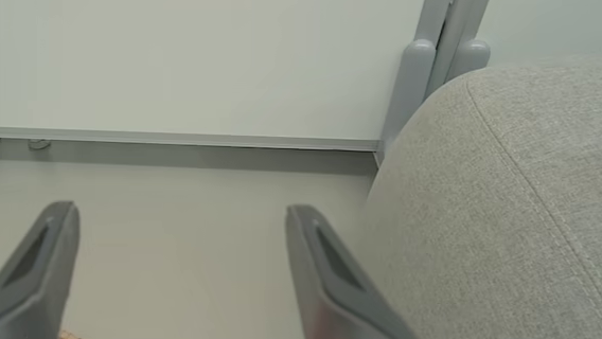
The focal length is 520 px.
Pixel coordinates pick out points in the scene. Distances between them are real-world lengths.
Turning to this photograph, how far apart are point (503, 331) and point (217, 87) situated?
1.687 ft

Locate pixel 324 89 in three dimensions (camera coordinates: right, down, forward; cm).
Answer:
(3.0, -11.0, 75.3)

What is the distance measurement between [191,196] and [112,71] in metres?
0.221

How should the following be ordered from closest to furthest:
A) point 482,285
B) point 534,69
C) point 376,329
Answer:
point 376,329
point 482,285
point 534,69

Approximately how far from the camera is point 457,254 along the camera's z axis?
1.195 feet

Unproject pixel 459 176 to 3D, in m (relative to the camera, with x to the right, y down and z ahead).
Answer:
(0.104, 0.005, 0.396)

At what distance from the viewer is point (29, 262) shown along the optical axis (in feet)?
0.272

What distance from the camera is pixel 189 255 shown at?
27.08 inches

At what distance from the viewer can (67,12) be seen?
2.082 feet

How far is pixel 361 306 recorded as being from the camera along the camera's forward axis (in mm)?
86

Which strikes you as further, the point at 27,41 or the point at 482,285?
the point at 27,41

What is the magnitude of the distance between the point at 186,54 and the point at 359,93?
245 millimetres

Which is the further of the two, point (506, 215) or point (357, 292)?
point (506, 215)

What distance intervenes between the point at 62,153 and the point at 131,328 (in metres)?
0.380

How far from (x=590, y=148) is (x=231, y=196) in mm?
516

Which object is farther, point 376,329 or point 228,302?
point 228,302

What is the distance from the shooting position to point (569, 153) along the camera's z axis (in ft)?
1.177

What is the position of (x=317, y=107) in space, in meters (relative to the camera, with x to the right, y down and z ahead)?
(0.020, -0.087, 0.769)

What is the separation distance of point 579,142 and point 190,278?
45.1 centimetres

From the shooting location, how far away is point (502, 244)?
1.115 ft

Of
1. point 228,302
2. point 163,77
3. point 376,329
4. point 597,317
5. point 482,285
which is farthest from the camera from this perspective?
point 163,77

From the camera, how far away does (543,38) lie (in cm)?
74.7

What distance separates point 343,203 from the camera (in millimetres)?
811
